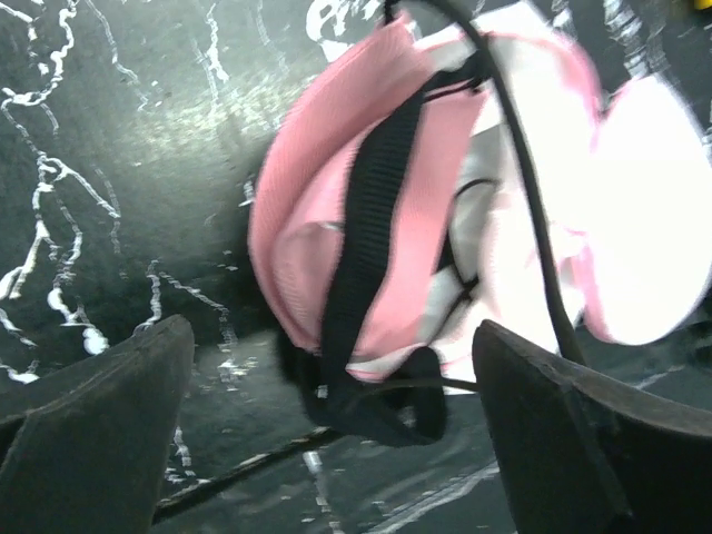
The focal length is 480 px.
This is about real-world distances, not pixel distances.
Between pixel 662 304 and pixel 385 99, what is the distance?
25.4 cm

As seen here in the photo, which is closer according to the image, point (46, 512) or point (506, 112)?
point (46, 512)

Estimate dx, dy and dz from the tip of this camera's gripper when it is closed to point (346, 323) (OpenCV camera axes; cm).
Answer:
(0.5, 0.0, 1.4)

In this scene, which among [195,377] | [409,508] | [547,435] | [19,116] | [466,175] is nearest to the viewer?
[547,435]

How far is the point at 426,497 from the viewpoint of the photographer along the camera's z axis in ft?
0.968

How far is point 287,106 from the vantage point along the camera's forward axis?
241 millimetres

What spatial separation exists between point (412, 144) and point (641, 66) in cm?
24.3

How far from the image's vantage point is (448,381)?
227 mm

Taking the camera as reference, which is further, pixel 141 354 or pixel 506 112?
pixel 506 112

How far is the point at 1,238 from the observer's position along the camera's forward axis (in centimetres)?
20.5

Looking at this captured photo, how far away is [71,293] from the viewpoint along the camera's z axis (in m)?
0.217

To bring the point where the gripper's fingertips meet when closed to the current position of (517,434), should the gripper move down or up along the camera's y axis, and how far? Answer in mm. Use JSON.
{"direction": "down", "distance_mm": 21}

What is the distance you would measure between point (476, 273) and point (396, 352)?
0.075 meters

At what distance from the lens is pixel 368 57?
157 mm

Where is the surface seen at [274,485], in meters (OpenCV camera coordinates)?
(-0.045, 0.121, 0.263)

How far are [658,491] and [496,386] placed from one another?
6.5 centimetres

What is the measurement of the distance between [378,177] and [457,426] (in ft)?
0.665

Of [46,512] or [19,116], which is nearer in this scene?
[46,512]

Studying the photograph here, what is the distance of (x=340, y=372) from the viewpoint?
6.79 inches

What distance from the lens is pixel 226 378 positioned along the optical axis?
9.65 inches

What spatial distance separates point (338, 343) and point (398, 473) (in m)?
0.158

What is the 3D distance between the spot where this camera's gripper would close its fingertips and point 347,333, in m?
0.017

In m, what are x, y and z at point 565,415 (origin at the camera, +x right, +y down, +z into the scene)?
(0.040, 0.028, 0.092)

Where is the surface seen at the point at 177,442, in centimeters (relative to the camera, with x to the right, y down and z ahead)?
(-9.1, 8.9, 24.0)

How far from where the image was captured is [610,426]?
7.7 centimetres

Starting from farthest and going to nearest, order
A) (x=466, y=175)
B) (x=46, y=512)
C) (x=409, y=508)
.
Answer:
(x=409, y=508) > (x=466, y=175) > (x=46, y=512)

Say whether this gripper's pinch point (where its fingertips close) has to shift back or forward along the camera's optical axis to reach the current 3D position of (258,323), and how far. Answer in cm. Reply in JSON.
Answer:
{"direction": "forward", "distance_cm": 9.9}
